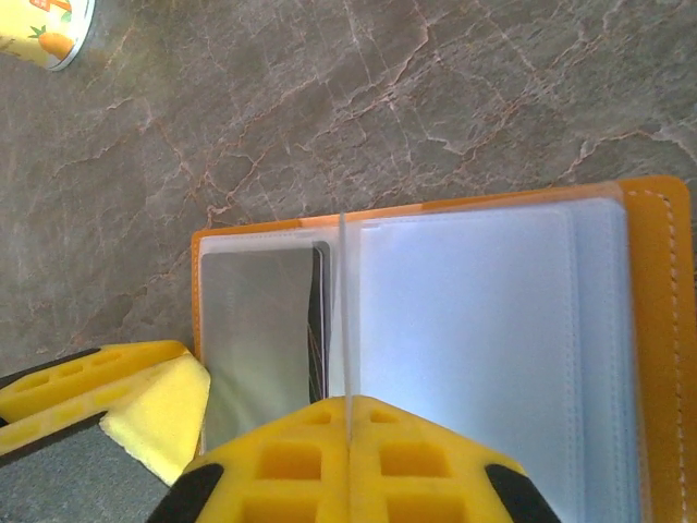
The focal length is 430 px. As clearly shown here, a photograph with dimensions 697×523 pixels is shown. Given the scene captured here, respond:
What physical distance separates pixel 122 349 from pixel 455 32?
0.162m

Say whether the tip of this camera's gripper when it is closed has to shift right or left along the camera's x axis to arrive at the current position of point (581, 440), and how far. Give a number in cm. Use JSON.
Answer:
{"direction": "right", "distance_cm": 5.2}

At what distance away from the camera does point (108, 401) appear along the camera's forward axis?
5.05 inches

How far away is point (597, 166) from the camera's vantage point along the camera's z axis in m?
0.101

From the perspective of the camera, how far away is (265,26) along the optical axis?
0.531 feet

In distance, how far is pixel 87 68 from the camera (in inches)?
9.23

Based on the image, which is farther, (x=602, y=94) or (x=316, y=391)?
(x=316, y=391)

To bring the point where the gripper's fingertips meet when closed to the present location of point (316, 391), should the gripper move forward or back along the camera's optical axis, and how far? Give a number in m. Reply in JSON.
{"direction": "forward", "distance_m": 0.041}

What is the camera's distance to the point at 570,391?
98mm

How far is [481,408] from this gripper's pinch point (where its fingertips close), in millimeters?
36

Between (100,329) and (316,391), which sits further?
(100,329)

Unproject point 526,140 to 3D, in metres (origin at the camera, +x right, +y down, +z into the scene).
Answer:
(0.045, -0.030, 0.110)

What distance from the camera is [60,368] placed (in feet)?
0.513

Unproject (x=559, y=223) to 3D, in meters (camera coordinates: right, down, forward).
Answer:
(0.049, -0.008, 0.100)

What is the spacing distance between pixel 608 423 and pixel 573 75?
82 mm

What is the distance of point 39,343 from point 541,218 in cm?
28.4

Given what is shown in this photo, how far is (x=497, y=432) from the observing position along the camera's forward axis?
0.347 feet

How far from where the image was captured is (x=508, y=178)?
0.367ft

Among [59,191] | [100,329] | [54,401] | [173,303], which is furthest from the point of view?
[59,191]

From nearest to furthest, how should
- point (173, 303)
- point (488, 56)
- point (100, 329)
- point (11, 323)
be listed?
point (488, 56) → point (173, 303) → point (100, 329) → point (11, 323)

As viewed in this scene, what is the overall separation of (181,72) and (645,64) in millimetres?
175

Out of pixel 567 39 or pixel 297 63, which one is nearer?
pixel 567 39

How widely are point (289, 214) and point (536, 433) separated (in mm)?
102

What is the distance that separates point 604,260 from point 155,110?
195 mm

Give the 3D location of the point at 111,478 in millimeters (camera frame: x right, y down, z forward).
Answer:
(-67, 62, 118)

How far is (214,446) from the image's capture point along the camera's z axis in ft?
0.532

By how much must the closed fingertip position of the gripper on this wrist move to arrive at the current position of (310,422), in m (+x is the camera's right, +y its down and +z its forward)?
(-0.008, -0.005, -0.016)
